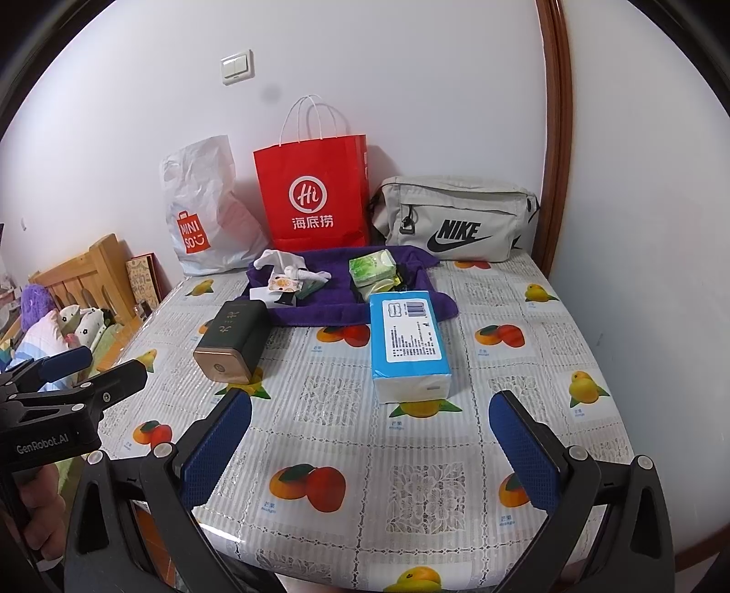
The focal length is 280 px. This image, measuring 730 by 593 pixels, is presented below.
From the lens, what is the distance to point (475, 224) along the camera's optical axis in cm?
55.2

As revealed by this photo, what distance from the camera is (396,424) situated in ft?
1.014

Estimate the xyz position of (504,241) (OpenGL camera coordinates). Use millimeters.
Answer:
(299, 156, -568)

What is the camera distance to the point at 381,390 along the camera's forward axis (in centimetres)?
31.4

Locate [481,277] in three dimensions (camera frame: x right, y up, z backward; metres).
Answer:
(0.231, 0.069, -0.553)

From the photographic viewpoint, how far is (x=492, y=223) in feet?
1.803

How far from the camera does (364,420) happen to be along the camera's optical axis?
31.6cm

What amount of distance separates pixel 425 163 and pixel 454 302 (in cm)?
37.9

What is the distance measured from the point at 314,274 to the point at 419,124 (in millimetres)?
442

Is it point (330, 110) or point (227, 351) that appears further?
point (330, 110)

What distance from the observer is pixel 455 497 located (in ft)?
0.751

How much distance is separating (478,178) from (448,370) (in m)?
0.527

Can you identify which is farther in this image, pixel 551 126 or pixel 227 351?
pixel 551 126

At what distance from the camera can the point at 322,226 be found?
602mm

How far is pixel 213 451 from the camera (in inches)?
2.90

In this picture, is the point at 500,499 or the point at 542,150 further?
the point at 542,150

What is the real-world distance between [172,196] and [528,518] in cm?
81.8

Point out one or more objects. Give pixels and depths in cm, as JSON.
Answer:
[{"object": "blue tissue pack", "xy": [409, 347], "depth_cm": 32.9}, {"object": "purple cloth", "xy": [329, 306], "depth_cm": 43.4}, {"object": "green tissue pack", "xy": [372, 267], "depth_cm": 48.8}]
